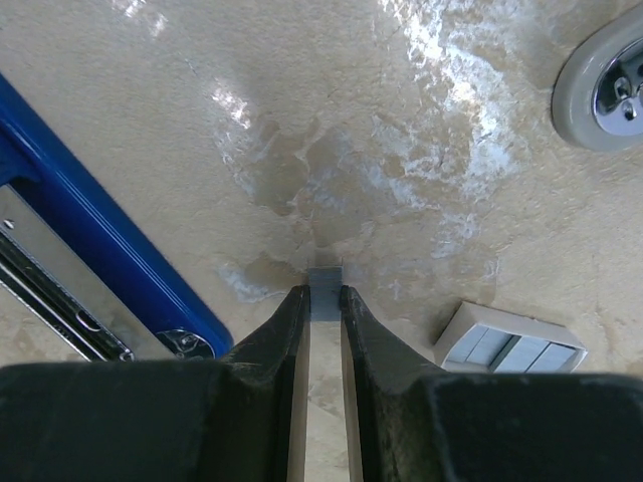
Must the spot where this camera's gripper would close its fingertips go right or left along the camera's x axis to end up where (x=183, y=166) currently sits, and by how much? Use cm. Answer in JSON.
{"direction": "left", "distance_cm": 4.6}

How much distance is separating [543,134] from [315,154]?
0.074m

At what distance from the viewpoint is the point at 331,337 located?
0.174 meters

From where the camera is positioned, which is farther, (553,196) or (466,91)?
(553,196)

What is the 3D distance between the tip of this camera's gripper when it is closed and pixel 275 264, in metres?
0.022

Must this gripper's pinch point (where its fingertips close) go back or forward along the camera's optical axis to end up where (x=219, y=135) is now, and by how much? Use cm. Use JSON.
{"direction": "back", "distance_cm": 2.5}

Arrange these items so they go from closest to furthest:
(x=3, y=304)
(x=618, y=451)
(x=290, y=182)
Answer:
(x=618, y=451), (x=290, y=182), (x=3, y=304)

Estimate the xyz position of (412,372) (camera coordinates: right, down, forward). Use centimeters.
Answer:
(1.5, 2.3, 7.2)

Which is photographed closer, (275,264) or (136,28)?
(136,28)

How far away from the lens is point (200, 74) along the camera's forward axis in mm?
115

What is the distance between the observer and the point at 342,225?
14.3cm

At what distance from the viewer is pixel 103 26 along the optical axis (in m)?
0.107

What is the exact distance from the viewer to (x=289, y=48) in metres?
0.112

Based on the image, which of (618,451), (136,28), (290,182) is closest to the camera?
(618,451)

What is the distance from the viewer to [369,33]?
0.111 m

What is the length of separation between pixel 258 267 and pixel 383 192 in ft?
0.181

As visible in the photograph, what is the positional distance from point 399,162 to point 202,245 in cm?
7.7

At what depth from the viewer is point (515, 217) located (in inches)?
5.68

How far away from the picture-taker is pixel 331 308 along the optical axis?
0.153 meters

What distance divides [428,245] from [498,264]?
3.1 cm

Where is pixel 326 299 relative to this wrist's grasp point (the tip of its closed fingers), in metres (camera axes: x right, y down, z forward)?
(0.000, 0.002, 0.002)

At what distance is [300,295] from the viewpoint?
5.12 inches

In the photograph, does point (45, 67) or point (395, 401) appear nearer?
point (395, 401)

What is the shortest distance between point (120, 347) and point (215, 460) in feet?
0.362

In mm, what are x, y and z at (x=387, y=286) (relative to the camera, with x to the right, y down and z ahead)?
(23, 16, 159)

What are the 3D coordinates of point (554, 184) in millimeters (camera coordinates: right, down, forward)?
(79, -22, 138)
